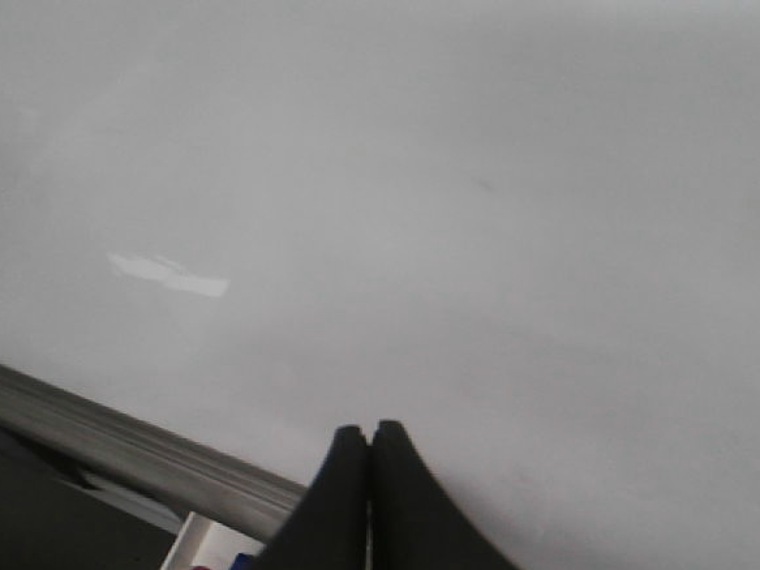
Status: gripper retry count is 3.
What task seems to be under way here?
The gripper is positioned at a smooth whiteboard-like surface, but the exact task isn't clear.
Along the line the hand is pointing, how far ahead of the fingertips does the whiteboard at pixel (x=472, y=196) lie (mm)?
82 millimeters
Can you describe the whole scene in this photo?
A smooth, pale grey-white surface fills most of the view, with a small bright reflection on its left side. A grey metallic-looking edge runs diagonally across the lower left, with a darker area and part of a white object with blue on it beyond. A dark, pointed gripper reaches in from the bottom.
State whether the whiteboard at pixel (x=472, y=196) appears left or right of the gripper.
right
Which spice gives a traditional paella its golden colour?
Saffron
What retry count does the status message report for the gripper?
3
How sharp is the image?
Rather soft and blurry
